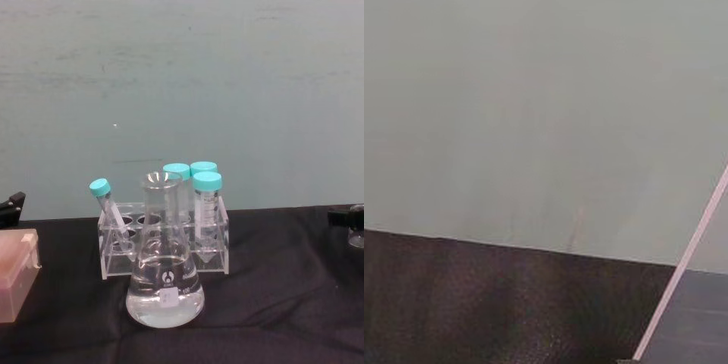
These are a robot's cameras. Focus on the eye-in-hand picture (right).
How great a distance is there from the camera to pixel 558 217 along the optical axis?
78.3 centimetres

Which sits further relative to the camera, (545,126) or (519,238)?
(519,238)

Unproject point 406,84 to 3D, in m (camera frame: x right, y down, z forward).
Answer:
(-0.161, -0.113, 0.636)

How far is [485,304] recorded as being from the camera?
0.26 metres

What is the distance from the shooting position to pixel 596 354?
0.24m

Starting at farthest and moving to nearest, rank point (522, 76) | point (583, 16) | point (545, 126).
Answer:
point (545, 126)
point (522, 76)
point (583, 16)

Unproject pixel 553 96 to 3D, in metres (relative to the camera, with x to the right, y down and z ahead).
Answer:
(0.008, -0.098, 0.657)

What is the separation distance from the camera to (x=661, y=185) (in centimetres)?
74.9

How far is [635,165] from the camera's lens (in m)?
0.73

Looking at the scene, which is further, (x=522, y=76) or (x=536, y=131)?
(x=536, y=131)

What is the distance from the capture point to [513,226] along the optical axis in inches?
31.20

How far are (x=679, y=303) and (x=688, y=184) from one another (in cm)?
54.6

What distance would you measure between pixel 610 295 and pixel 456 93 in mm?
428

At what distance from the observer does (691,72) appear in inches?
25.25

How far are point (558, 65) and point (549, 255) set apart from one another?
1.252 ft

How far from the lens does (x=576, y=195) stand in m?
0.76

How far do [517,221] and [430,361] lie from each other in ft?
1.84

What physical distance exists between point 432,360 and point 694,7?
0.48 m

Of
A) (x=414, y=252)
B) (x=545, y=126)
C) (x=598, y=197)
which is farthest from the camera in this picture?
(x=598, y=197)

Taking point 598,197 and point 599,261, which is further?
point 598,197

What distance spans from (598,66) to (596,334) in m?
0.43

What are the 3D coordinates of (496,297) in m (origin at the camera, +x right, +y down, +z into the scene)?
(-0.023, 0.053, 0.260)

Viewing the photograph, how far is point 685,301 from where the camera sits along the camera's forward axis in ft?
0.73
